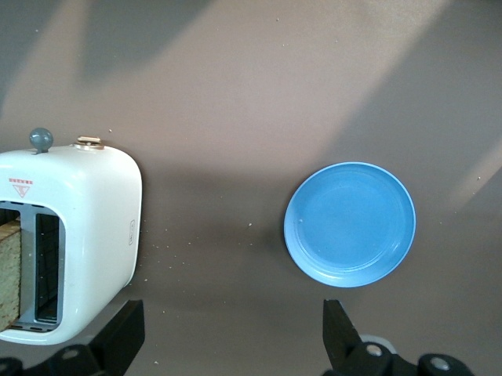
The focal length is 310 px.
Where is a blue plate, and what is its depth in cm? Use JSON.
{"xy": [349, 221], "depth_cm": 47.8}
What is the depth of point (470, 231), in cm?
48.6
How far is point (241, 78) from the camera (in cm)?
44.5
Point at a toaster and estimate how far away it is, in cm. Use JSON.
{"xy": [72, 196], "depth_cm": 31.3}
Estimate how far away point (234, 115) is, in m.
0.455
